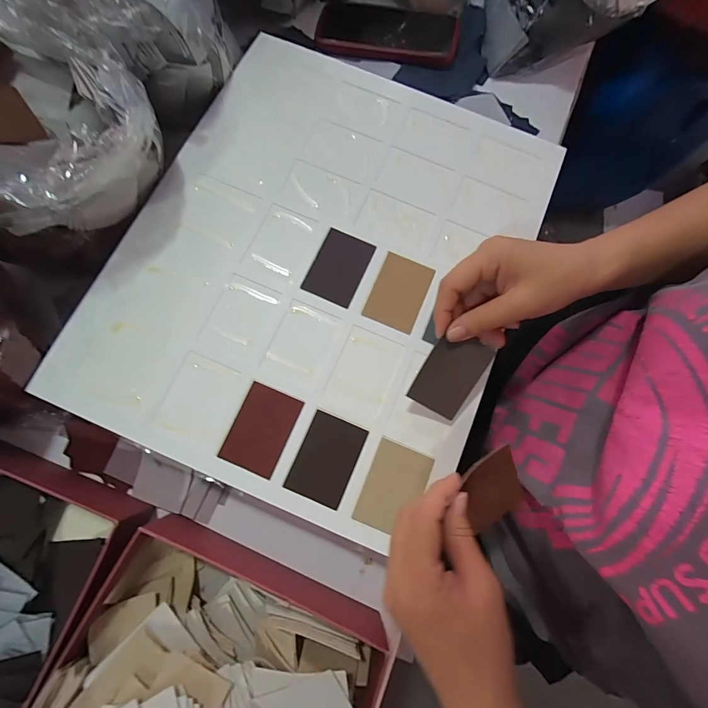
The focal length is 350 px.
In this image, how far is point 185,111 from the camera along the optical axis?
37.6 centimetres

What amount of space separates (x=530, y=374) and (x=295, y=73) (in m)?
0.40

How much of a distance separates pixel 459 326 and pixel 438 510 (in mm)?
135

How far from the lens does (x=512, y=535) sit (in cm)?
32.6

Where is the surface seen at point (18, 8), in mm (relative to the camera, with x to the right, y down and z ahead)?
(-257, -265, 270)

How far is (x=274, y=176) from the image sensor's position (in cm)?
34.7

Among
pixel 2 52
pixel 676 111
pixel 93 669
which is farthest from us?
pixel 676 111

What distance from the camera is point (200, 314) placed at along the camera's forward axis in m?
0.31

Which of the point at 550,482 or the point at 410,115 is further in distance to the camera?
the point at 410,115

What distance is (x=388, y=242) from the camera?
335 mm

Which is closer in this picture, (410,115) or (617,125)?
(410,115)

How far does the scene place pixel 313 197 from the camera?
13.45 inches

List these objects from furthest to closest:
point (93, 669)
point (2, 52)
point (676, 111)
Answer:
point (676, 111) > point (2, 52) > point (93, 669)

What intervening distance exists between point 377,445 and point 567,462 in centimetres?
14.5

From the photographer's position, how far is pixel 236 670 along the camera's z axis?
0.25 m

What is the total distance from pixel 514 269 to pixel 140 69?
37.1cm

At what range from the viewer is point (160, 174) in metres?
0.34

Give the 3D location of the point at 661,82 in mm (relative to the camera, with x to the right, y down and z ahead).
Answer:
(676, -597, 773)

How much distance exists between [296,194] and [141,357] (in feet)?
0.68

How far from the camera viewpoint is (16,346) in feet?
0.93

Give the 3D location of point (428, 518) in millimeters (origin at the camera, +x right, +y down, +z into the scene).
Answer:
(45, 100, 213)

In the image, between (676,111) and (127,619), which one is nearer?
(127,619)

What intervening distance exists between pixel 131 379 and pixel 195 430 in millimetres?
71
